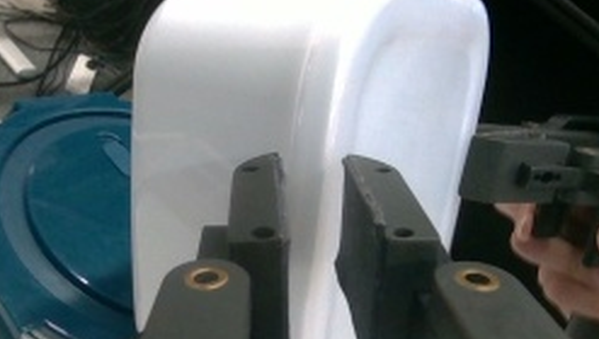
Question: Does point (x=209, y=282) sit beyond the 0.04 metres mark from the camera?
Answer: yes

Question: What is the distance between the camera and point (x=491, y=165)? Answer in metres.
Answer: Roughly 0.198 metres from the viewpoint.

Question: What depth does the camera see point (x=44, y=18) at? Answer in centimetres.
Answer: The camera is 181.1 centimetres from point (x=44, y=18).

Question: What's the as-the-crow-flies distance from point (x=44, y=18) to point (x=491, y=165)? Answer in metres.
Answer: They're about 1.941 metres apart.

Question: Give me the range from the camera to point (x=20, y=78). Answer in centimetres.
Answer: 150.9 centimetres or so.

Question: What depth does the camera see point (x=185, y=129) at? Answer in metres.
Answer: I'd estimate 0.144 metres.

